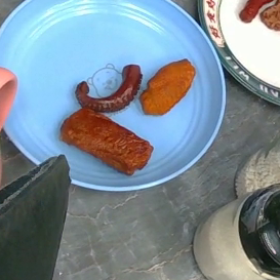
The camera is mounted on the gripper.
Question: What is the depth value of point column 135, row 76? Round it.
Answer: 15 in.

Question: Let me know the depth of the white plate at column 260, row 59. Round it.
Answer: 17 in.

Question: Calculate the distance from the white plate at column 260, row 59 to point column 183, row 28. Round it.
Answer: 4 in.

Question: Between point column 103, row 70 and point column 54, row 180, which is at greater depth?
Answer: Point column 103, row 70.

Question: the depth at point column 183, row 28? Round it.
Answer: 16 in.

Question: Estimate, in the real 3D scene, the distance from point column 54, row 180 to point column 108, row 100. Round it.
Answer: 10 in.

